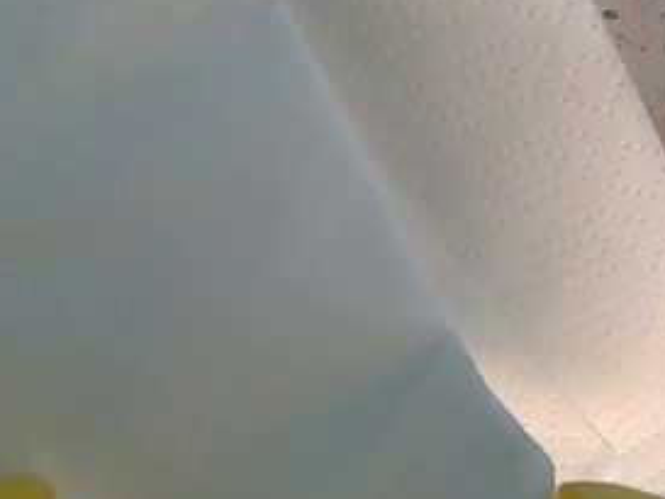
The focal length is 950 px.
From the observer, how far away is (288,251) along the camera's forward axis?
10.0cm

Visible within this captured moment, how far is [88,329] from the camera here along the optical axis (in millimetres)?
97

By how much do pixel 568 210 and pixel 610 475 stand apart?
0.114 feet

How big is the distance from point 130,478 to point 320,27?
0.051 m

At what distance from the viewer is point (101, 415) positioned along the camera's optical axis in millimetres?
99

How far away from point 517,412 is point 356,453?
20mm

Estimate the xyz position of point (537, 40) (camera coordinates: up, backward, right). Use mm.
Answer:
(22, -97, 21)

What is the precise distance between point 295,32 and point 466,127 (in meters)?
0.021

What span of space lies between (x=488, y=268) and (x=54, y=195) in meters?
0.048

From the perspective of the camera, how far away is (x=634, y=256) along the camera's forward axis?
10.9 centimetres

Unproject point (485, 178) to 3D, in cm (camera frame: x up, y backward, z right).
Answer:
(0.8, -10.4, 1.7)

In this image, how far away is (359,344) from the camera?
0.343 ft

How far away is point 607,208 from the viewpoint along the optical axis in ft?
0.349

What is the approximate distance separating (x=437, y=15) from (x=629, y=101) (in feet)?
0.075

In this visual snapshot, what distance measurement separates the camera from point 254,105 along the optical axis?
0.313 feet

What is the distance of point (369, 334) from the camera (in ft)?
0.344

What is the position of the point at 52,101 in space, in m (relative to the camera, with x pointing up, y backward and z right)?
(0.015, -0.092, -0.028)

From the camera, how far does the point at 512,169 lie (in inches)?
4.07
